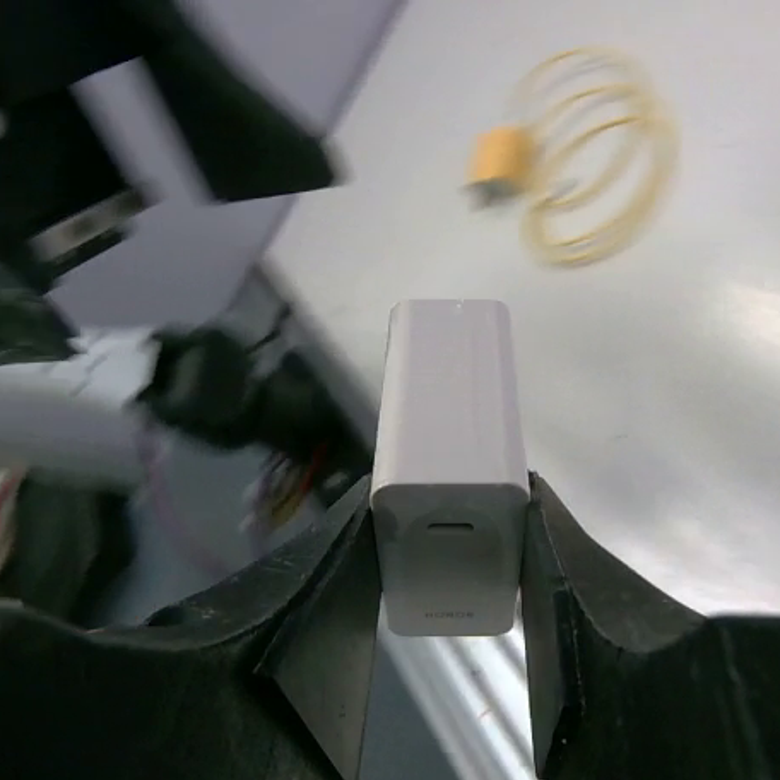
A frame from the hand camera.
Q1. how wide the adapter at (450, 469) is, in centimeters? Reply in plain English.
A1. From the image, the width of the adapter at (450, 469) is estimated at 2.7 centimeters.

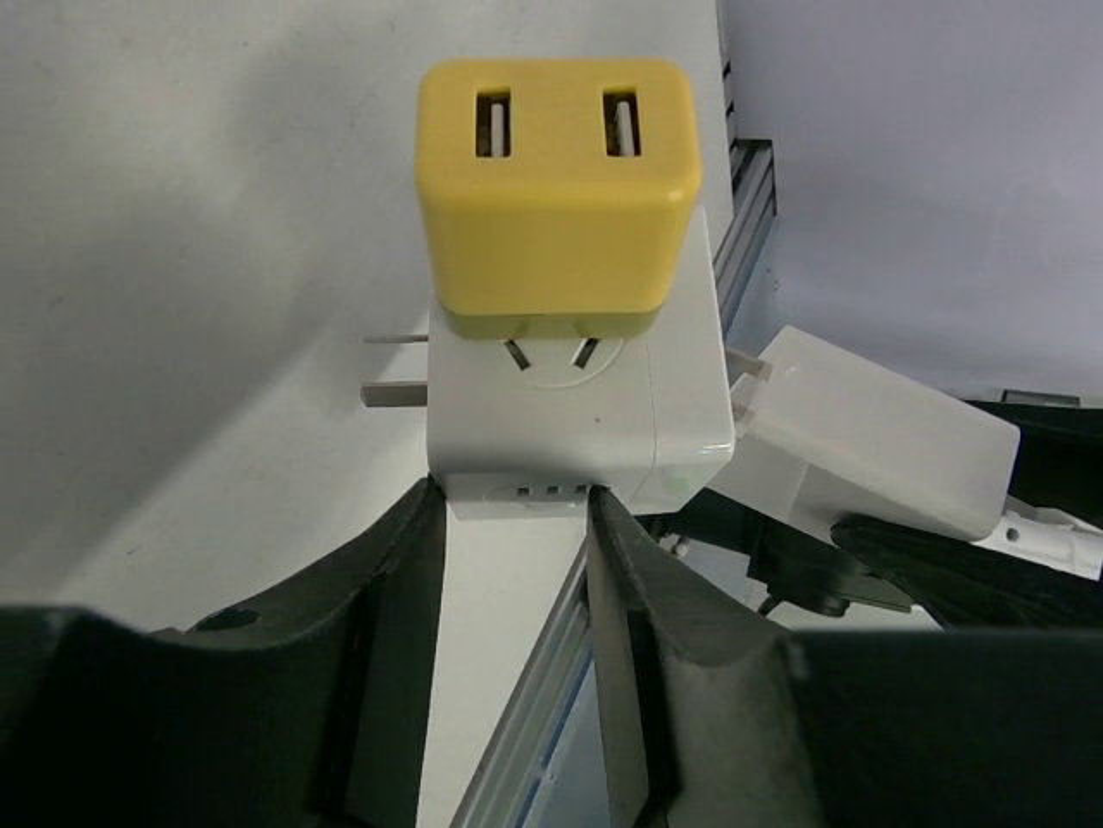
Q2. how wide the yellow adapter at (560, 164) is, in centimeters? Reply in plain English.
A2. From the image, the width of the yellow adapter at (560, 164) is estimated at 3.8 centimeters.

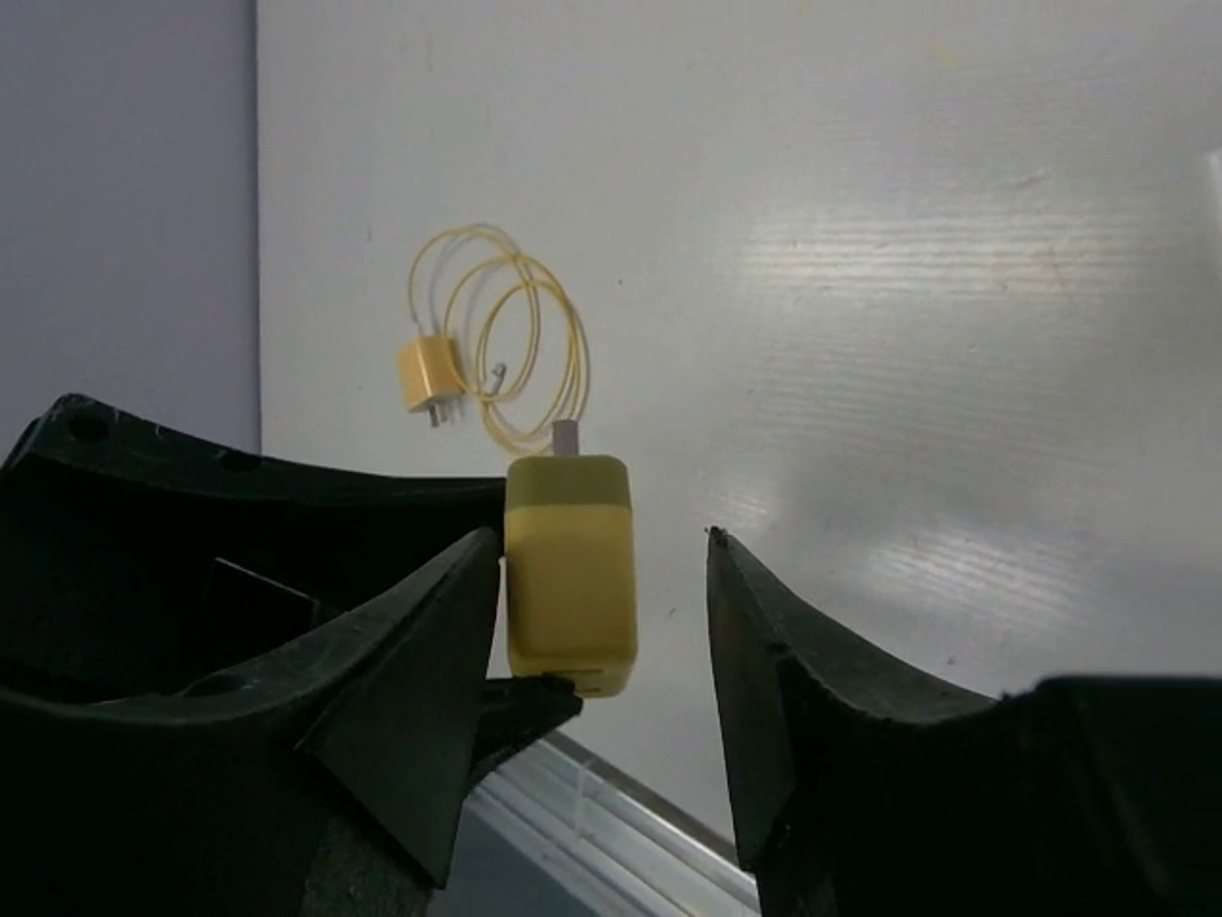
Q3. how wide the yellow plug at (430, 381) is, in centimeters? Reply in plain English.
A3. From the image, the width of the yellow plug at (430, 381) is estimated at 4.2 centimeters.

